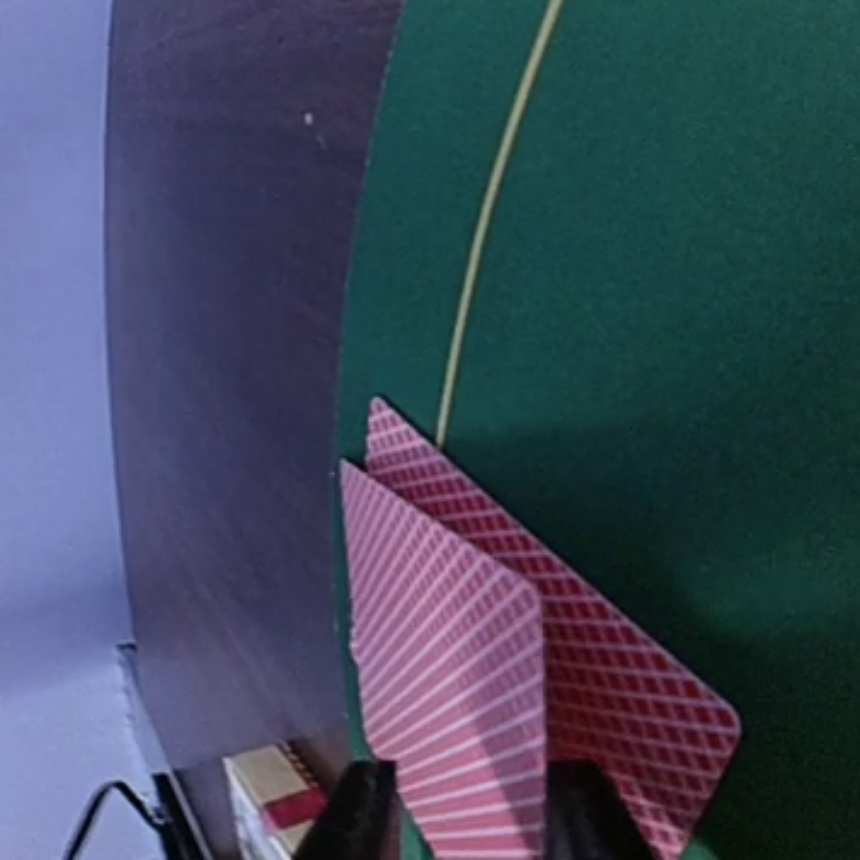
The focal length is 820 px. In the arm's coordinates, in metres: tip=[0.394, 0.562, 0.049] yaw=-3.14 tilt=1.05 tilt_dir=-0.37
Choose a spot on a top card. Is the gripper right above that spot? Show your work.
Top card: at (459, 681)
Spot straight below the gripper: (520, 782)
Offset right in the image ≈ -0.019 m
Offset up in the image ≈ 0.006 m
Image right, in the arm's axes = (cos(yaw), sin(yaw)) = (cos(-3.14), sin(-3.14)) = (-1.000, -0.002)
Image up, in the arm's axes = (-sin(yaw), cos(yaw)) = (0.002, -1.000)
Move = offset right × image right + offset up × image up = -0.019 × (-1.000, -0.002) + 0.006 × (0.002, -1.000) = (0.019, -0.006) m
New position = tip + move = (0.394, 0.562) + (0.019, -0.006) = (0.413, 0.556) m
Length of the move = √(0.019² + (-0.006)²) = 0.01992 m
Lined up (within 0.02 m)? 0.01992 < 0.02, so yes
